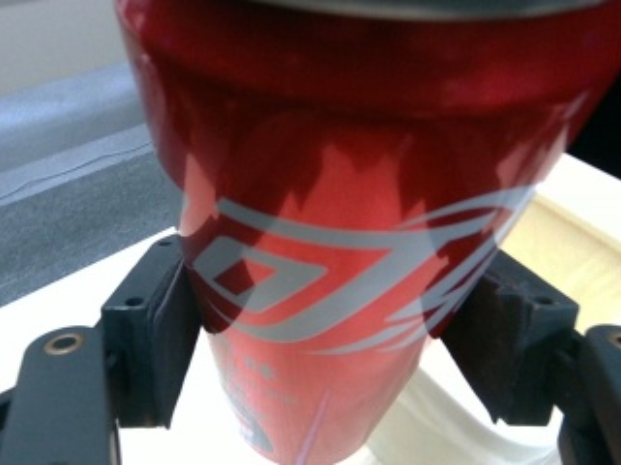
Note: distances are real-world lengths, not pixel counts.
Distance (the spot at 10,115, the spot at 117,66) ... 0.56 meters.
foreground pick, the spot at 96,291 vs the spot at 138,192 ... The spot at 96,291.
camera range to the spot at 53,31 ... 1.21 meters.
